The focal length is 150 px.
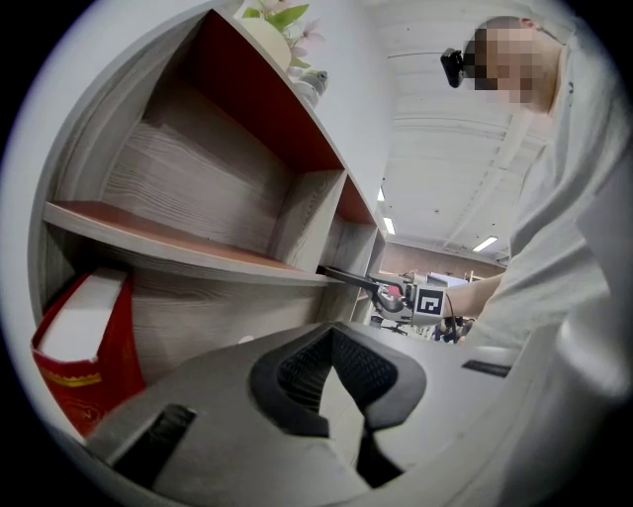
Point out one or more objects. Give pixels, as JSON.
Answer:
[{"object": "red box", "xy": [84, 347]}]

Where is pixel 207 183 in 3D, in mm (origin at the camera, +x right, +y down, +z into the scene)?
(-174, -102, 181)

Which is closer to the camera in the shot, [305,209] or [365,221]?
[305,209]

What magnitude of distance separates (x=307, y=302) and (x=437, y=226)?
15.230ft

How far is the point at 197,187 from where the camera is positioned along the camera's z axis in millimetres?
170

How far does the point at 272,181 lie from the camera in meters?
0.282

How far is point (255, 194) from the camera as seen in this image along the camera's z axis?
0.849 feet

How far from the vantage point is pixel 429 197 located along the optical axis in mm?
2654

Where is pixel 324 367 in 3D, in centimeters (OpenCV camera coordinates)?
(0.2, 8.0, 8.7)

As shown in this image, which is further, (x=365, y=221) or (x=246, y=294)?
(x=365, y=221)

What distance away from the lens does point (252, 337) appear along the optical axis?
31.2cm

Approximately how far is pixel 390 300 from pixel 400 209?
4.022 metres

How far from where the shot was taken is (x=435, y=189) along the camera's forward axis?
92.08 inches

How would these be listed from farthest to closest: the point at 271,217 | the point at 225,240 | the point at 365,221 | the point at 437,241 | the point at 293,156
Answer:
the point at 437,241, the point at 365,221, the point at 271,217, the point at 293,156, the point at 225,240

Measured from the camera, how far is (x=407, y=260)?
503.3 cm

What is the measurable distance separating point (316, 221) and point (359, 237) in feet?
1.020

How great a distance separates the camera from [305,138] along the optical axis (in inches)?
7.98

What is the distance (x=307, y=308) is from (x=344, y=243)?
0.899ft
